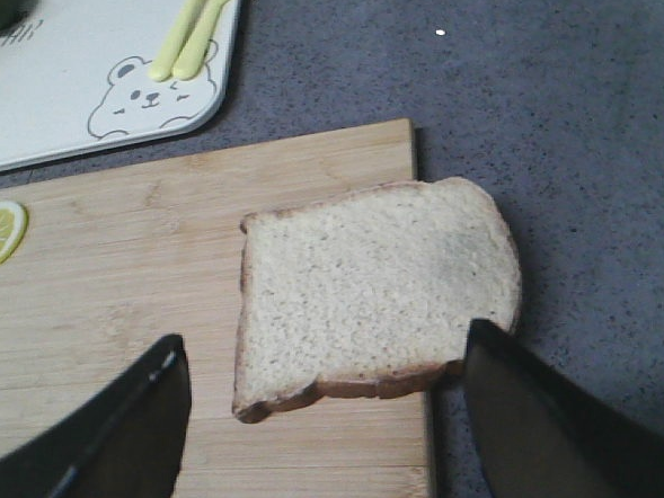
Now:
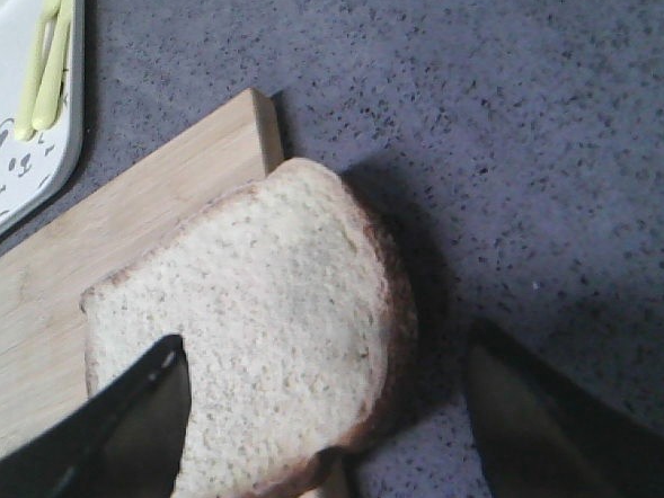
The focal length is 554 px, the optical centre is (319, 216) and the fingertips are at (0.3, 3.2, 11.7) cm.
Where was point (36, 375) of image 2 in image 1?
[157, 266]
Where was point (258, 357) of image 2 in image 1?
[407, 295]
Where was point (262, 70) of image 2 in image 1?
[406, 108]
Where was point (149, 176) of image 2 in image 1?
[302, 150]
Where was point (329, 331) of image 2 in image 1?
[469, 291]
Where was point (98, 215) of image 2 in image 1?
[245, 164]
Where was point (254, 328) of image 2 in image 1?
[406, 276]
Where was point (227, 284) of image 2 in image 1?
[387, 242]
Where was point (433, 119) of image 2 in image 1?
[542, 187]
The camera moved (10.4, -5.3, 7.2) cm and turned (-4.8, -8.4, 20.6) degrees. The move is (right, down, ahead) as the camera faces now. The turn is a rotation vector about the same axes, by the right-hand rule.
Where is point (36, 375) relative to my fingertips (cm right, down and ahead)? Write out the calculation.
In image 1: (157, 266)
Lens distortion: small
Without the rotation = (157, 266) rotated by (4.8, 8.4, -20.6) degrees = (260, 257)
Shift in x = 260 - 36 = 224 px
Pixels from centre = 260 - 319 = -59 px
Depth = (focal length * move right - pixels from centre * move ahead) / shift = (554 * 10.4 - (-59) * 7.2) / 224 = (5761.6 - (-424.8)) / 224 = 6186.4 / 224 = 27.6 cm
Right of the camera: about -14.0 cm
Down from the camera: about 7.8 cm
From the fingertips = (right, down, depth) - fingertips = (-14.0, 7.8, 27.6) - (0.3, 3.2, 11.7) = (-14.3, 4.6, 15.9) cm
Between the fingers? no
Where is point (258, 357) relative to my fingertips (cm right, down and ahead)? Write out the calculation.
In image 1: (407, 295)
Lens distortion: small
Without the rotation = (407, 295) rotated by (4.8, 8.4, -20.6) degrees = (505, 199)
Shift in x = 505 - 258 = 247 px
Pixels from centre = 505 - 319 = 186 px
Depth = (focal length * move right - pixels from centre * move ahead) / shift = (554 * 10.4 - 186 * 7.2) / 247 = (5761.6 - 1339.2) / 247 = 4422.4 / 247 = 17.9 cm
Right of the camera = (x - centre x) * depth / focal length = (258 - 319) * 17.9 / 554 = -2.0 cm
Down from the camera = (y - centre y) * depth / focal length = (357 - 216) * 17.9 / 554 = 4.6 cm
From the fingertips = (right, down, depth) - fingertips = (-2.0, 4.6, 17.9) - (0.3, 3.2, 11.7) = (-2.3, 1.4, 6.2) cm
Between the fingers? no
